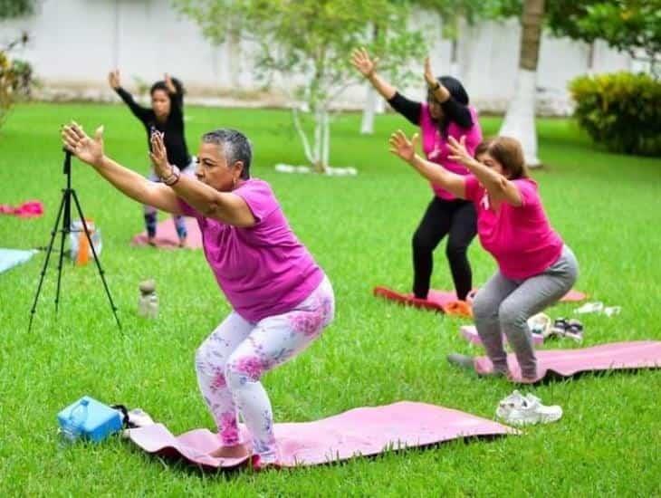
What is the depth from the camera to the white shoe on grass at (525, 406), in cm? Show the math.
Edges: (498, 403), (561, 418)
True span parallel to the image plane ≈ 33.1 cm
Span in pixels = √((561 − 498)² + (418 − 403)²) = 65 px
Focal length ≈ 1250 px
Distance = focal length × true span / span in pixels = 1250 × 33.1 / 65 = 636.5 cm
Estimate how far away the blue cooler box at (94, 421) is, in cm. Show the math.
Edges: (57, 419), (124, 419)
True span parallel to the image plane ≈ 30.6 cm
Span in pixels = 124 − 57 = 67 px
Distance = focal length × true span / span in pixels = 1250 × 30.6 / 67 = 570.9 cm
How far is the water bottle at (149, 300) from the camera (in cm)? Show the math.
Edges: (148, 279), (148, 317)
True span parallel to the image plane ≈ 25.7 cm
Span in pixels = 317 − 279 = 38 px
Distance = focal length × true span / span in pixels = 1250 × 25.7 / 38 = 845.4 cm
